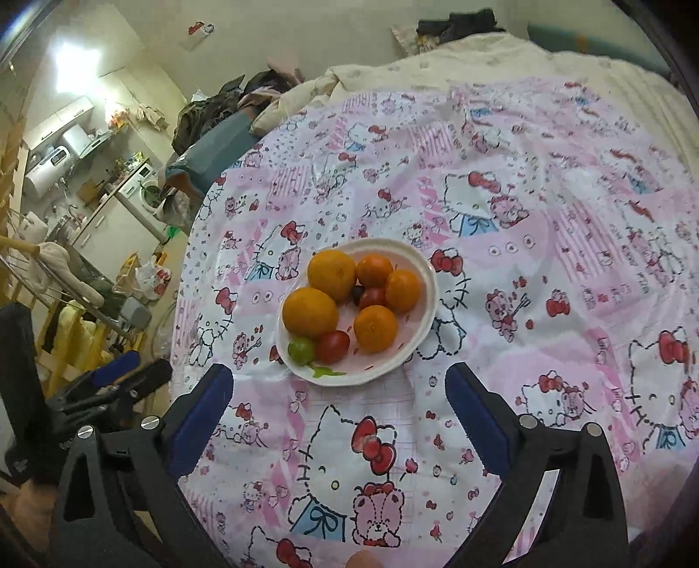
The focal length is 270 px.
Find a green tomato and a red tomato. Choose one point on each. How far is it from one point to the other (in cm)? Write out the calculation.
Green tomato: pixel (302, 350), depth: about 27.5 cm
Red tomato: pixel (333, 344), depth: about 28.0 cm
Gap across the image: about 3.3 cm
Depth gap = 28.0 - 27.5 = 0.5 cm
Total distance = sqrt(gap across the image^2 + depth gap^2) = sqrt(3.3^2 + 0.5^2) = 3.3 cm
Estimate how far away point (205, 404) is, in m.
0.086
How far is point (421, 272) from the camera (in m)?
0.289
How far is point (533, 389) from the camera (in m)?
0.176
